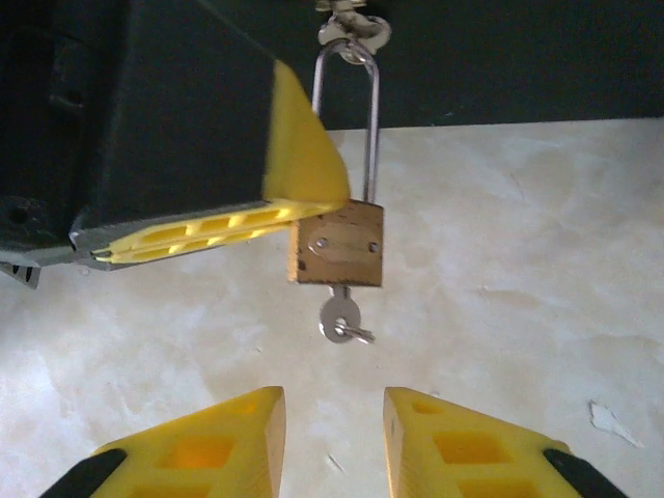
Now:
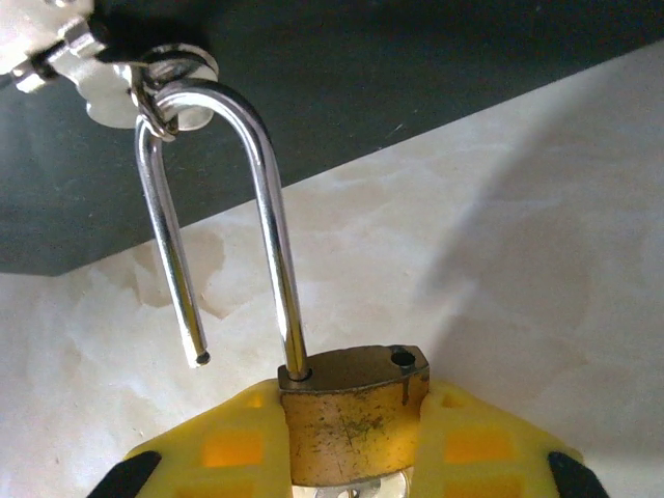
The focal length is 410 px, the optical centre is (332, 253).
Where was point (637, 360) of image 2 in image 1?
[587, 229]
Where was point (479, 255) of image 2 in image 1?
[512, 165]
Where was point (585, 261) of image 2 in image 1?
[571, 177]
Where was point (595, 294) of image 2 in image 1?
[572, 194]
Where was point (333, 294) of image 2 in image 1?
[416, 172]
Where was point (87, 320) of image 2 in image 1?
hidden
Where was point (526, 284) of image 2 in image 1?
[536, 184]
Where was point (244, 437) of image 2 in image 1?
on the gripper
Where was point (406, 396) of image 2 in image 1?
moved
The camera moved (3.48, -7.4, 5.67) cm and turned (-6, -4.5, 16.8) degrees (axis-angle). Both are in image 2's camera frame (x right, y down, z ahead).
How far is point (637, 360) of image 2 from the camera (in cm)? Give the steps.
Match in image 1: (587, 229)
Lens distortion: small
With the camera's turn undone = (587, 229) rotated by (6, 4.5, -16.8) degrees = (614, 100)
Parallax in y = 100 - 360 = -260 px
Pixels from centre = 100 - 253 = -153 px
Depth = (focal length × move down - pixels from centre × move ahead) / parallax = (410 × (-7.4) - (-153) × 5.67) / (-260) = (-3034 - (-867.51)) / (-260) = -2166.49 / (-260) = 8.3 cm
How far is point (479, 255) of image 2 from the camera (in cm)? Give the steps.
Match in image 1: (512, 165)
Lens distortion: small
With the camera's turn undone = (512, 165) rotated by (6, 4.5, -16.8) degrees = (516, 58)
Parallax in y = 58 - 255 = -197 px
Pixels from centre = 58 - 253 = -195 px
Depth = (focal length × move down - pixels from centre × move ahead) / parallax = (410 × (-7.4) - (-195) × 5.67) / (-197) = (-3034 - (-1105.65)) / (-197) = -1928.35 / (-197) = 9.8 cm
